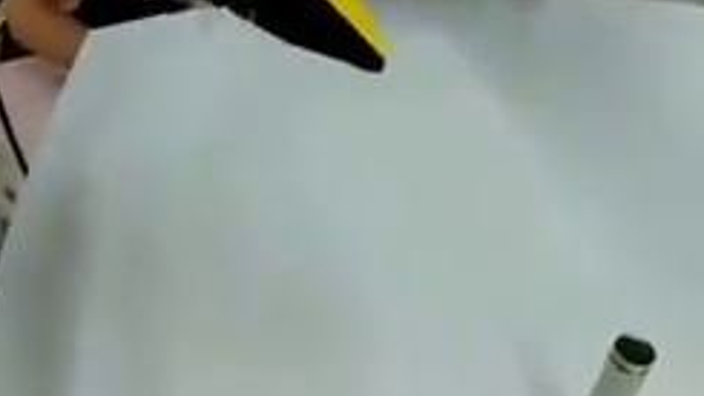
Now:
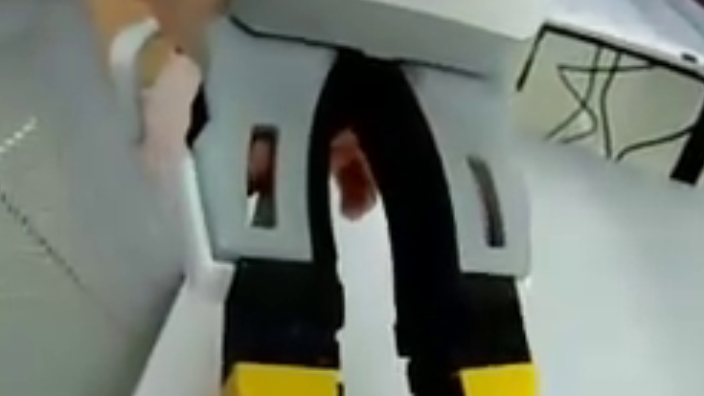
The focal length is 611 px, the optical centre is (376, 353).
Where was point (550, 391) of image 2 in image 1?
[414, 198]
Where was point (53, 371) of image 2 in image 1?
out of view
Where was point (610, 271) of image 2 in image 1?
[456, 76]
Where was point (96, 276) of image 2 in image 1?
out of view
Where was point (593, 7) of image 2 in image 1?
out of view
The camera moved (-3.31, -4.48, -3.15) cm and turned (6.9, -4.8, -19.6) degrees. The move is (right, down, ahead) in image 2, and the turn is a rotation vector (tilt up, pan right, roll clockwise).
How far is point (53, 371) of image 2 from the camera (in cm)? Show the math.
In image 1: out of view, so can't triangulate
Depth ≈ 24.3 cm
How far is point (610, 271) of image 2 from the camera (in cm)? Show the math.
In image 1: (456, 76)
Lens distortion: too large to triangulate
Depth ≈ 40.6 cm
